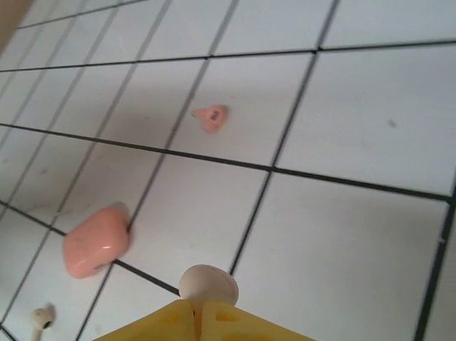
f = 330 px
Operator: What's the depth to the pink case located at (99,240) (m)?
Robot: 0.251 m
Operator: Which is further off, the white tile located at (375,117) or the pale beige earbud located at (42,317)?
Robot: the pale beige earbud
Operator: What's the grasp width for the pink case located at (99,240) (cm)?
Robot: 5.8 cm
